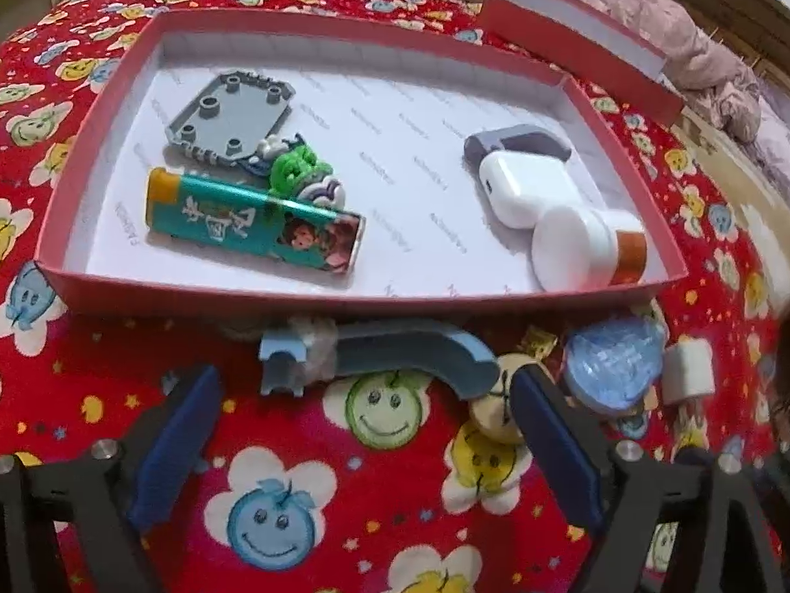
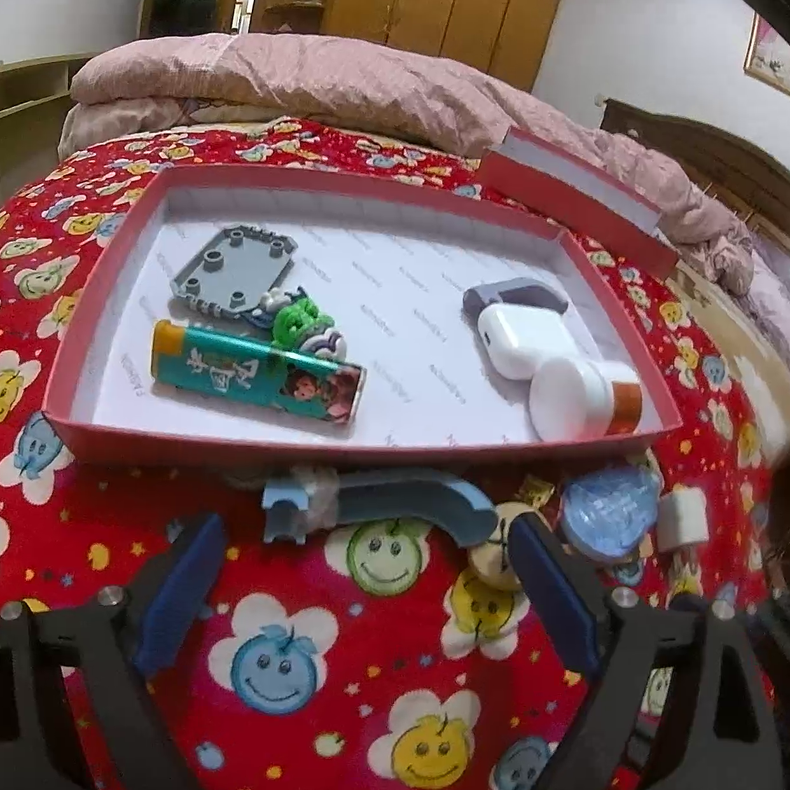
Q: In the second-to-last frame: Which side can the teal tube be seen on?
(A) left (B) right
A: (A) left
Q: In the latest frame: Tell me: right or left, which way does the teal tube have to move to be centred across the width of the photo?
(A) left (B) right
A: (B) right
